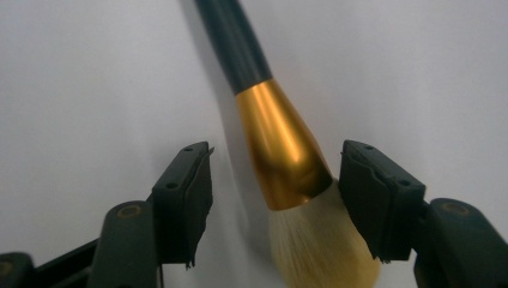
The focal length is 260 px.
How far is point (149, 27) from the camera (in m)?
0.100
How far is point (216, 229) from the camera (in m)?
0.118
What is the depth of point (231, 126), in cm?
11.2
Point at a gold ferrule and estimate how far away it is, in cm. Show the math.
Position in the image: (294, 175)
Opposite edges: (257, 85), (304, 202)
Size in pixels = sqrt((304 - 257)^2 + (202 - 85)^2) = 126 px
Actual size: about 4.0 cm
Depth = focal length * actual size / size in pixels = 260 * 4.0 / 126 = 8.3 cm
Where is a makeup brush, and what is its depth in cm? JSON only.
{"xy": [320, 250], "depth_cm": 8.3}
